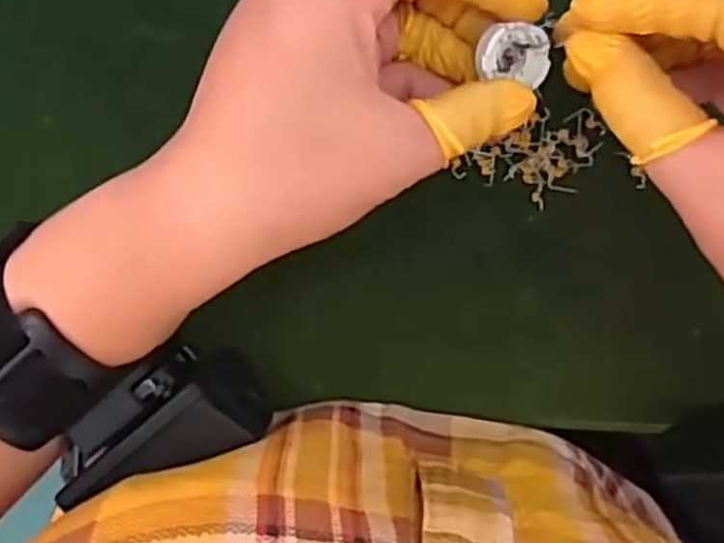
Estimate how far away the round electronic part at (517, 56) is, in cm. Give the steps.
Edges: (474, 59), (551, 59)
Real size ≈ 2.4 cm
Size in the image = 551 - 474 = 77 px
Focal length ≈ 780 px
Depth = focal length · real size / size in the image = 780 · 2.4 / 77 = 24.3 cm
